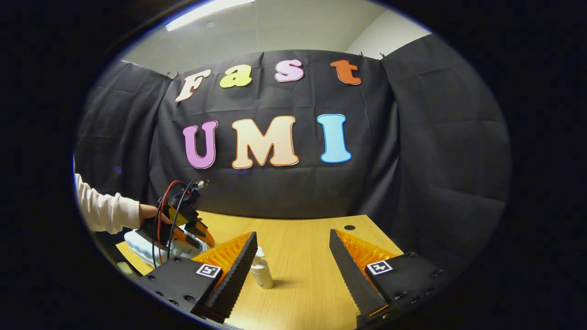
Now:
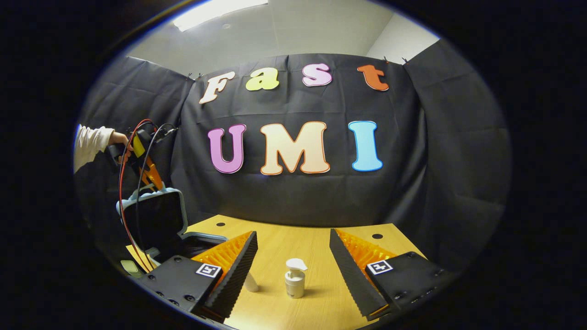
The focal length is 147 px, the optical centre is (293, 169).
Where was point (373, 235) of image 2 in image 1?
[345, 227]
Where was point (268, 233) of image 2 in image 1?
[243, 226]
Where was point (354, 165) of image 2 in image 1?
[322, 157]
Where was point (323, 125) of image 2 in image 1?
[292, 119]
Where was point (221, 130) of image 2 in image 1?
[195, 127]
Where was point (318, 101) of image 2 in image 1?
[288, 96]
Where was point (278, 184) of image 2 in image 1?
[249, 178]
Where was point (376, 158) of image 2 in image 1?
[345, 150]
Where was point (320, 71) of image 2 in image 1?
[292, 67]
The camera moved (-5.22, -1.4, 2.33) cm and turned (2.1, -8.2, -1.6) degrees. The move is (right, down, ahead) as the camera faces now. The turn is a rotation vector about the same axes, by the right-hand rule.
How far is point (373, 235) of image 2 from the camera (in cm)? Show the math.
Same point in image 1: (345, 227)
Lens distortion: too large to triangulate
Depth ≈ 58.5 cm
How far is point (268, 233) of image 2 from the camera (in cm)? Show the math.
Same point in image 1: (243, 226)
Lens distortion: too large to triangulate
Depth ≈ 70.5 cm
